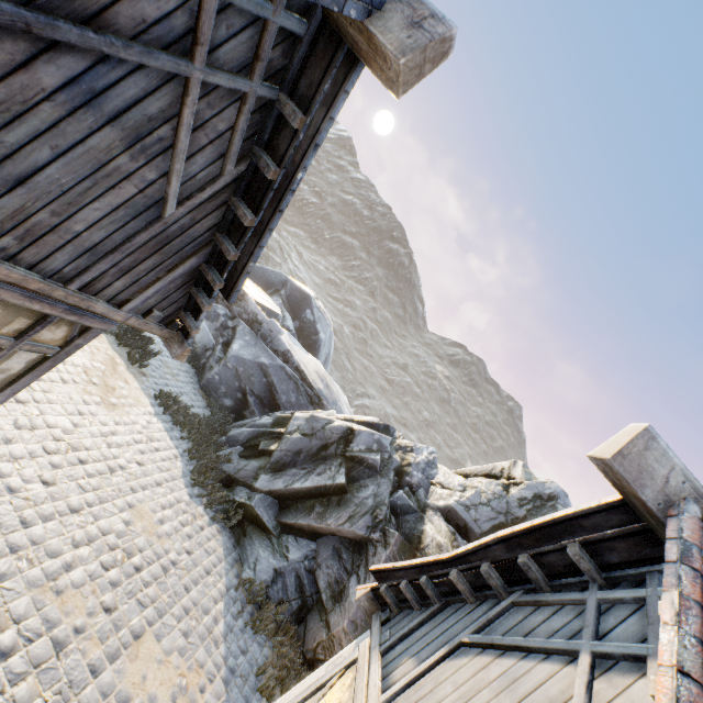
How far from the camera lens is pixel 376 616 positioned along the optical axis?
4156 millimetres

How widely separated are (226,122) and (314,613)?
930 cm

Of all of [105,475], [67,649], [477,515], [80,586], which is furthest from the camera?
[477,515]

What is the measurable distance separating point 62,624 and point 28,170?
200 inches

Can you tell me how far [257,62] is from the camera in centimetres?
226

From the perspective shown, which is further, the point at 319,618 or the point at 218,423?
the point at 218,423

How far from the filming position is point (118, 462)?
6617mm

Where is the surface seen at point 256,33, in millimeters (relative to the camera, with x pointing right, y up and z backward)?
(-581, 1945, -2150)

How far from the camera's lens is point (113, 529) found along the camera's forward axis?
18.4ft

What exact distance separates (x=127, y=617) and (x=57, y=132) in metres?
5.96

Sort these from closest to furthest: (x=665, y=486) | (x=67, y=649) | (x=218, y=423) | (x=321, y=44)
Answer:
(x=665, y=486) → (x=321, y=44) → (x=67, y=649) → (x=218, y=423)

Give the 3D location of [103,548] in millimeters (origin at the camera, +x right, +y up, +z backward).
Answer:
(-3713, -2956, -5270)

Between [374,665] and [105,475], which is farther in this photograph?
[105,475]

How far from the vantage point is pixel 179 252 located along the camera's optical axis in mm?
3262

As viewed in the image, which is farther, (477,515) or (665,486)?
(477,515)

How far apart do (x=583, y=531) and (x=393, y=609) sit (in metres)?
2.51

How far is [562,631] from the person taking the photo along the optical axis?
241 cm

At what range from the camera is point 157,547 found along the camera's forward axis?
616 cm

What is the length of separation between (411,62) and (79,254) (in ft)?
8.62

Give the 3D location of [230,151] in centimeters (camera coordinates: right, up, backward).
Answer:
(-92, 152, -267)

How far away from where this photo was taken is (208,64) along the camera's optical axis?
6.98 ft

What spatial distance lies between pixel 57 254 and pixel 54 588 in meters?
4.36

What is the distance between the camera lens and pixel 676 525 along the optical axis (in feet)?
6.51
